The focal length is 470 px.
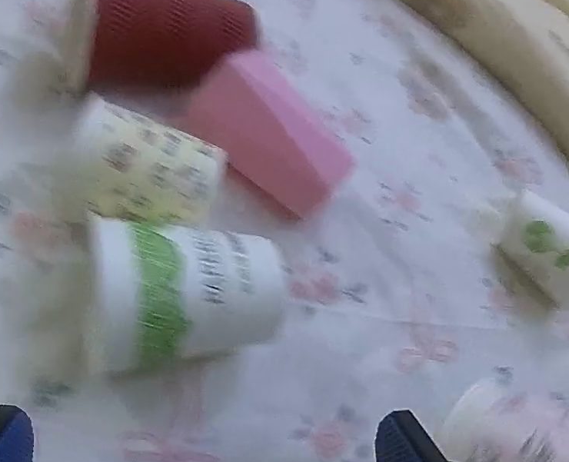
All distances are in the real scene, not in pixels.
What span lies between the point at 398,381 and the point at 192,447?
0.416 feet

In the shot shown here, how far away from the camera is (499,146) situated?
41.0 centimetres

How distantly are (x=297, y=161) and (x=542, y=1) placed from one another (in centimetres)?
57.4

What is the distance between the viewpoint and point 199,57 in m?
0.277

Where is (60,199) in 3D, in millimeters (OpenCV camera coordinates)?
(-123, -20, 241)

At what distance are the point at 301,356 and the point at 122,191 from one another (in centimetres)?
12.7

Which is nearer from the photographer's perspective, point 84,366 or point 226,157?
point 84,366

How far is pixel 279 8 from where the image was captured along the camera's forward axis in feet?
1.368

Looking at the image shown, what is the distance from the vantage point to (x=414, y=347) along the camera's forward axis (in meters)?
0.278

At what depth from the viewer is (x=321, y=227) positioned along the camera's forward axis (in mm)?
296

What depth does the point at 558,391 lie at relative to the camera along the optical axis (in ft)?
0.993

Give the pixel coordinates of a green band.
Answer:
(161, 296)

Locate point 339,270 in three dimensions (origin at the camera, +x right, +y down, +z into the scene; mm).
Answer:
(33, 23, 285)

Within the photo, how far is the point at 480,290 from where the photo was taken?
1.060 ft

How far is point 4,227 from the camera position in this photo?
220mm

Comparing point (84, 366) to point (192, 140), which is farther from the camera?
point (192, 140)

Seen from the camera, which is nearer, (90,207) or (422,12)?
(90,207)

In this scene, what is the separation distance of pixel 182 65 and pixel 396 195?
17.2cm
